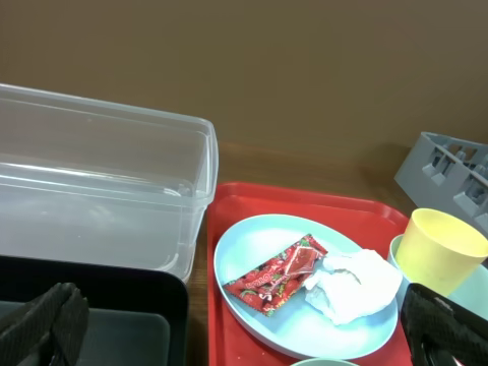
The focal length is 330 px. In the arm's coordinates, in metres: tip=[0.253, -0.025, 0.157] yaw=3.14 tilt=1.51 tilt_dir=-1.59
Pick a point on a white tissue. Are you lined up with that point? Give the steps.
White tissue: pixel (356, 285)
Where the gripper would land if lowered vertically: below the picture
Error right in the picture ≈ 0.138 m
Error up in the picture ≈ 0.153 m
Picture right, in the arm's axes = (cos(yaw), sin(yaw)) = (cos(3.14), sin(3.14)) = (-1.000, 0.002)
Picture up, in the arm's axes = (-sin(yaw), cos(yaw)) = (-0.002, -1.000)
Move = error right × picture right + error up × picture up = 0.138 × (-1.000, 0.002) + 0.153 × (-0.002, -1.000) = (-0.138, -0.153) m
Target = tip + move = (0.253, -0.025) + (-0.138, -0.153) = (0.115, -0.178) m
Length of the move = √((-0.138)² + (-0.153)²) = 0.206 m
Lined up (within 0.02 m)? 0.206 ≥ 0.02, so no
